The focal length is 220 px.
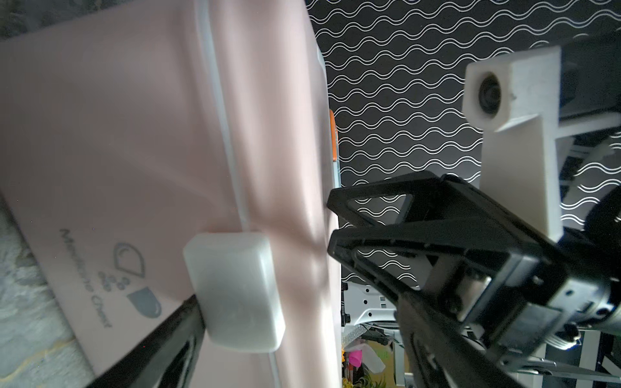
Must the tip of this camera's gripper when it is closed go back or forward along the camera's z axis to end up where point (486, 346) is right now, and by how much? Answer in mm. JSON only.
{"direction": "forward", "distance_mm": 18}

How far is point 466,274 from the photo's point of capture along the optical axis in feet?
0.356

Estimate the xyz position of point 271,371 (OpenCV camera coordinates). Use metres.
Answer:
(-0.018, 0.091, 0.113)

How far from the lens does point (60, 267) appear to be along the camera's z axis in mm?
114

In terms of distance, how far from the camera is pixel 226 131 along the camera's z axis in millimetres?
76

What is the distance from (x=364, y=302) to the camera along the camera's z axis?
1.285ft

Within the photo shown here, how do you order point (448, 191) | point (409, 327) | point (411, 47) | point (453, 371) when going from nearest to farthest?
point (453, 371) → point (409, 327) → point (448, 191) → point (411, 47)

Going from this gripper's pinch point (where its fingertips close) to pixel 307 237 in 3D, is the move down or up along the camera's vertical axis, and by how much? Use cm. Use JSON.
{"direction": "up", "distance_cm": 2.8}

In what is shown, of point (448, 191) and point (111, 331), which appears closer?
point (111, 331)

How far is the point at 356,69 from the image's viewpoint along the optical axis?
0.605 m

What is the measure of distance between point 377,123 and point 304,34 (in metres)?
0.591

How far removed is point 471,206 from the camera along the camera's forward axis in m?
0.130

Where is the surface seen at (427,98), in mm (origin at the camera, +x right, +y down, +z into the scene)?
(328, -215, 584)

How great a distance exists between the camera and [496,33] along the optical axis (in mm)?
537

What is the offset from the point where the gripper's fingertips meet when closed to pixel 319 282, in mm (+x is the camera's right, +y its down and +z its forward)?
(7, -6, 11)

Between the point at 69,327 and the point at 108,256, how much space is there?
0.203 feet

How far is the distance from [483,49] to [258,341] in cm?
75.4

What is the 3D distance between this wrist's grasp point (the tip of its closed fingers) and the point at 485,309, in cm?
9.0

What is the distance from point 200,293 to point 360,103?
2.031ft

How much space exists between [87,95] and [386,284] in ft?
0.544

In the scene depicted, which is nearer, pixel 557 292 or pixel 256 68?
pixel 256 68

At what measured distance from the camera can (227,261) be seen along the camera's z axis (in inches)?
3.27

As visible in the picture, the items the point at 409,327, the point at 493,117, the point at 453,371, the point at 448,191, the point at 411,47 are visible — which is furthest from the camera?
the point at 411,47

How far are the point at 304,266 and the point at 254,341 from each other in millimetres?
36

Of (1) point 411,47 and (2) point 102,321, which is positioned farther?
(1) point 411,47

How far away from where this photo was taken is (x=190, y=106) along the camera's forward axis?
7.6 cm

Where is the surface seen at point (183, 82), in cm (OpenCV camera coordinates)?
(-4.1, -3.2, 7.3)
